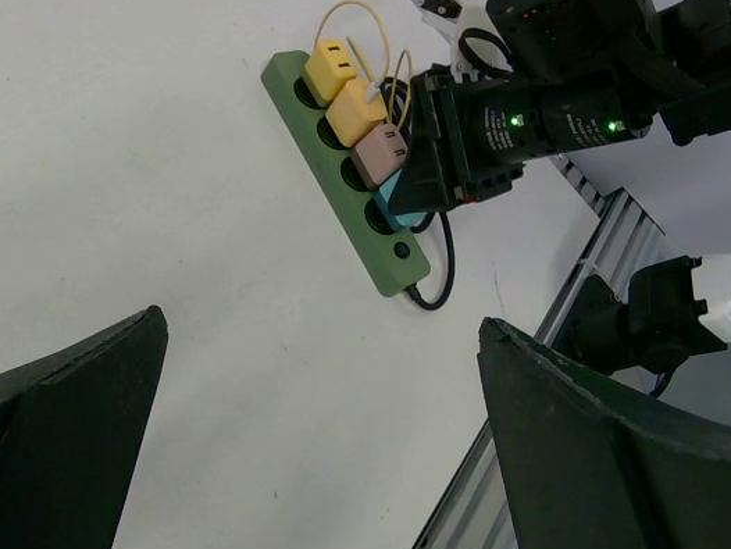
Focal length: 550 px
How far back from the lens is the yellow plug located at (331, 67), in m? 0.475
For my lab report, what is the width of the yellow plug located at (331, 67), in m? 0.049
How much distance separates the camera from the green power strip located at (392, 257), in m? 0.487
